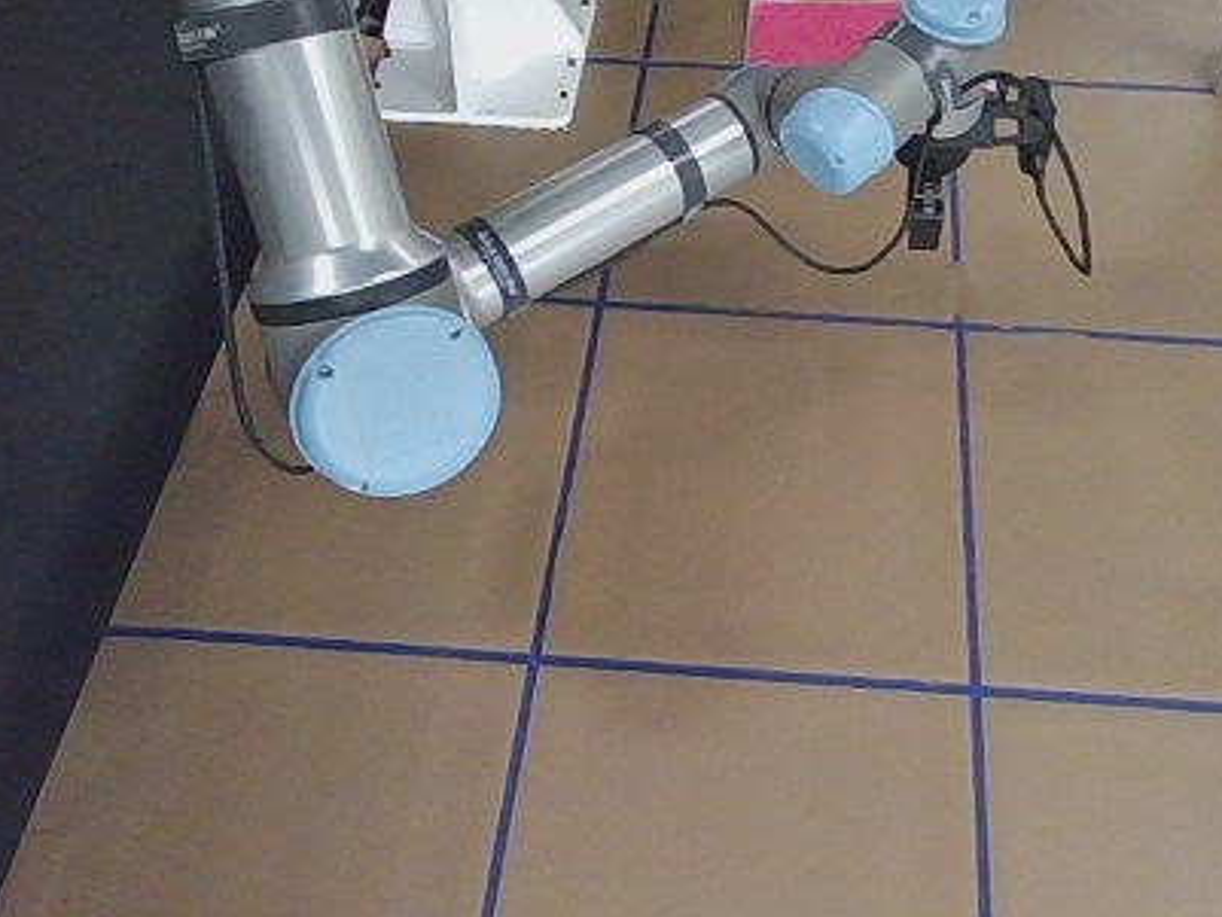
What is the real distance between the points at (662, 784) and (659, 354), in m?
0.45
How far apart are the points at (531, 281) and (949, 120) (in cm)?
35.4
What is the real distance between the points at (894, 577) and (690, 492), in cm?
21.6
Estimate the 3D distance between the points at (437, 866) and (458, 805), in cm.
4.9
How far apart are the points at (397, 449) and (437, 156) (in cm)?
80.9
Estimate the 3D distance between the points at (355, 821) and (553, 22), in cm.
94.2
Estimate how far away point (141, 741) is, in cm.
97.9
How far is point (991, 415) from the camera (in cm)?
117.4
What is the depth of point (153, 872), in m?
0.92
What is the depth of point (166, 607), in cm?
105.0
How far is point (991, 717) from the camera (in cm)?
99.2
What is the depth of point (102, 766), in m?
0.97
